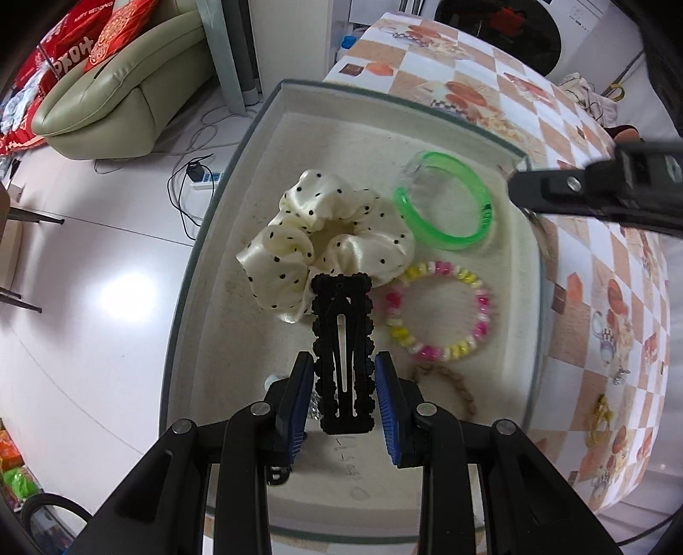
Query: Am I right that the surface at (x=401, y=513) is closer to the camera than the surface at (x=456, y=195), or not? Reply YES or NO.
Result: YES.
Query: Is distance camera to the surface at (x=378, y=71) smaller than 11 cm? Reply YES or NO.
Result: NO.
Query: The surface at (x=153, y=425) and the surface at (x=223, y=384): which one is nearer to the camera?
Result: It looks like the surface at (x=223, y=384) is nearer.
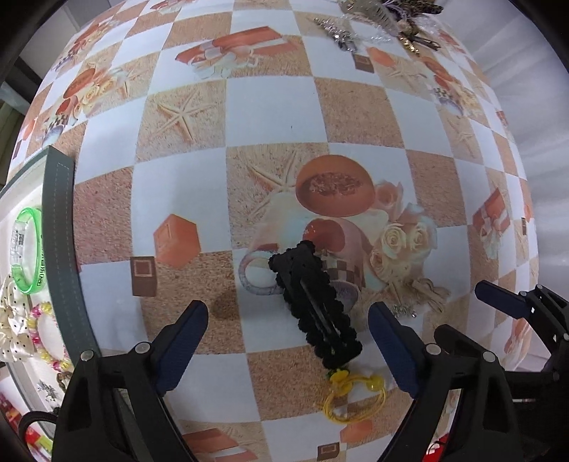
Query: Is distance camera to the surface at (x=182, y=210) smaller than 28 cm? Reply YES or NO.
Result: YES.
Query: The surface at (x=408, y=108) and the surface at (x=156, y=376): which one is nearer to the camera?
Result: It looks like the surface at (x=156, y=376) is nearer.
